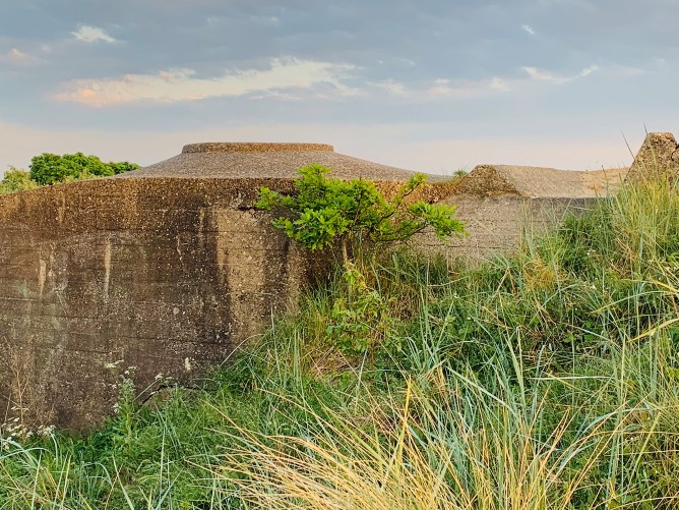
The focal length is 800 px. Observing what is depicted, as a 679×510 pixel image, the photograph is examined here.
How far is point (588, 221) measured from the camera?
16.6 ft

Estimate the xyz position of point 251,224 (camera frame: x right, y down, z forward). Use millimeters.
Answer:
(-598, -207, 5419)

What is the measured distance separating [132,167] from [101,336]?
27.6ft

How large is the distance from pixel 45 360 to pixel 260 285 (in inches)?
75.9

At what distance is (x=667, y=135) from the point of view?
5.52 metres

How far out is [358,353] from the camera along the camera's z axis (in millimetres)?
4399

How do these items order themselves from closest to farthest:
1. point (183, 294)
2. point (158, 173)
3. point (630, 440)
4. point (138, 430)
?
point (630, 440) → point (138, 430) → point (183, 294) → point (158, 173)

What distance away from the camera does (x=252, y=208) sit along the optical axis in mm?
5424

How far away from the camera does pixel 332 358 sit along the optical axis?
4.61 metres

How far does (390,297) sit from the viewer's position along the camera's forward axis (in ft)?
15.6

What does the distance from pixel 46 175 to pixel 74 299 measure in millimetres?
7417

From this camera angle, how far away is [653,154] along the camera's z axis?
545 cm

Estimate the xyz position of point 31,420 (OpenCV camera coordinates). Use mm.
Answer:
(-2376, 1276, 6080)

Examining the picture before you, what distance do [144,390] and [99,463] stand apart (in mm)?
1493

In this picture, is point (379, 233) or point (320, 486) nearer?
point (320, 486)

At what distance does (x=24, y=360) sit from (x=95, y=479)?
2410 mm

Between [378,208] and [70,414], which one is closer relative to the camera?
[378,208]

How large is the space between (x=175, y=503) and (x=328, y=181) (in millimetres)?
2314

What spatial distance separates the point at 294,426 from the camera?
12.2 feet

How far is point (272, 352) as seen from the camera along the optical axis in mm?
4898

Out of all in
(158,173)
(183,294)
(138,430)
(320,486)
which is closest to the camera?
(320,486)

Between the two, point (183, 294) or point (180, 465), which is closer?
point (180, 465)

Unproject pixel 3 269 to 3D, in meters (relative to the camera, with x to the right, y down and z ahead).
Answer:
(-2.65, 0.11, 6.22)
